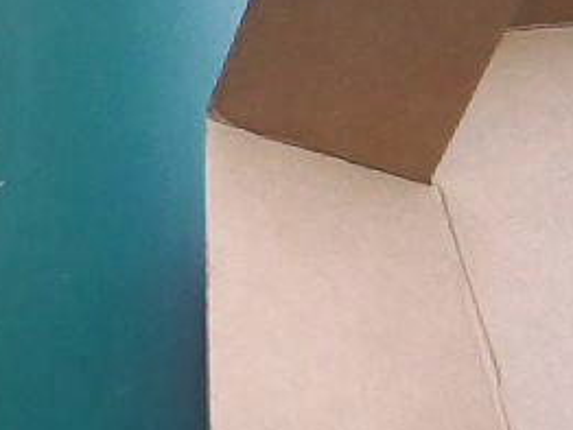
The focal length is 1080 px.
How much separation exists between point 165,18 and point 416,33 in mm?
212

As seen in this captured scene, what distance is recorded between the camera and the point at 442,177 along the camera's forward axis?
1.456ft

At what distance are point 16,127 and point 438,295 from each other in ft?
0.72

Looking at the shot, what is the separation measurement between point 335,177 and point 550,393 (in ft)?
0.36

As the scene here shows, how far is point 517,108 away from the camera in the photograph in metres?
0.49

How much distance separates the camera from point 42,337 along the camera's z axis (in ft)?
1.26

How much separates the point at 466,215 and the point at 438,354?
0.09m

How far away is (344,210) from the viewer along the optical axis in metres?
0.40

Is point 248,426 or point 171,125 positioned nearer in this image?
point 248,426

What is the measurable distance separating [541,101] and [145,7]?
21.8 cm

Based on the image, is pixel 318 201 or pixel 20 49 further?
pixel 20 49

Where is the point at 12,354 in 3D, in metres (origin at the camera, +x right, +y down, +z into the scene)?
(-0.097, 0.049, 0.376)

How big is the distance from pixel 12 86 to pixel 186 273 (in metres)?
0.17

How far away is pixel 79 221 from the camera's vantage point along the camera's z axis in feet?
1.43

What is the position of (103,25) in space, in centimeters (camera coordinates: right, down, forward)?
(-9.7, -10.1, 56.7)

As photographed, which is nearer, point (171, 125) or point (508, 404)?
point (508, 404)

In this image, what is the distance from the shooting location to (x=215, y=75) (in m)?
0.52

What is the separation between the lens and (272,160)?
15.69 inches

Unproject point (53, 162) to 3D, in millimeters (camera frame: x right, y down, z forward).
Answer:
(-102, -23, 469)

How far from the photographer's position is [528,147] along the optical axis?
46.6 cm

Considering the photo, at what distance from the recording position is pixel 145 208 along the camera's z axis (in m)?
0.44
